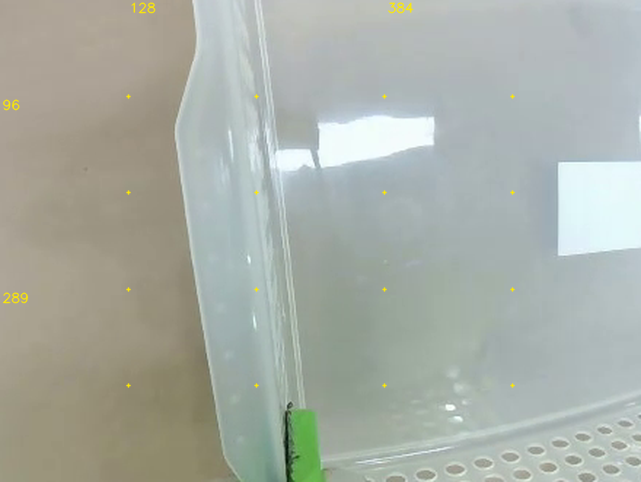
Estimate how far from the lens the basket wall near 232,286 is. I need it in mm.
98mm
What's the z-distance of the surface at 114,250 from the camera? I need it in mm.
189mm
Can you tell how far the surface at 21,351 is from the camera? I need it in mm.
194mm
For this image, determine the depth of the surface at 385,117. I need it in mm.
180mm
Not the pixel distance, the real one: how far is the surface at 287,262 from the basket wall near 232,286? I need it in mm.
88mm
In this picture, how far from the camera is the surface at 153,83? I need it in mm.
179mm
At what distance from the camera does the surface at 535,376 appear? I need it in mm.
204mm
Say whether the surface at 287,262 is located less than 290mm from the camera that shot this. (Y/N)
Y
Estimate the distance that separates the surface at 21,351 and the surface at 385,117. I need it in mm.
173mm
